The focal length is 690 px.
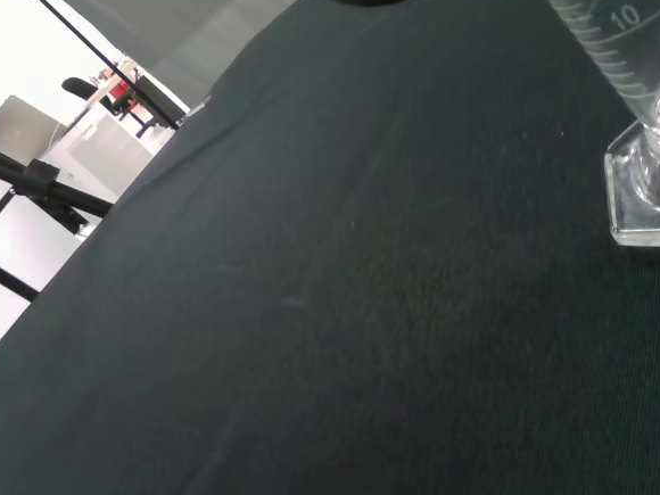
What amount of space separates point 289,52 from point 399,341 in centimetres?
50.8

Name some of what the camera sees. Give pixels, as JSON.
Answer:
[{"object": "cylinder", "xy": [610, 33]}]

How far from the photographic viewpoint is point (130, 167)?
2.82 metres

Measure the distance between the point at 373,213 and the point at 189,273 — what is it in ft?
0.49

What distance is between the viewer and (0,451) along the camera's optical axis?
391 mm

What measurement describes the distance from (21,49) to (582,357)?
22.133 ft

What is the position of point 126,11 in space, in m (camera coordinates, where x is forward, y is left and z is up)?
(1.369, 0.399, 0.465)

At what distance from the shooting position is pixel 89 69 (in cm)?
655.4

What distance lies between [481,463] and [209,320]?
0.18m

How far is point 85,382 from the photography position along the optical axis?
1.210 ft

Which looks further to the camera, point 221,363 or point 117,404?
point 117,404

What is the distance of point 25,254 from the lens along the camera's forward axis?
2.42 metres

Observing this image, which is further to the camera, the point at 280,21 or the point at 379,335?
the point at 280,21

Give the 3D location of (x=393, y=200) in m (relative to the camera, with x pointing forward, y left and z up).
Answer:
(0.261, -0.024, 0.018)

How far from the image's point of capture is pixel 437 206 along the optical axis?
23.2 cm

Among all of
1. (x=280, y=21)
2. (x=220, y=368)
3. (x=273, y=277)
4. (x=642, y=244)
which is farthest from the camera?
(x=280, y=21)

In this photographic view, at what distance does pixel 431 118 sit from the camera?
29.1cm

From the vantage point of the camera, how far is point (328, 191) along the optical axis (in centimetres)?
31.6
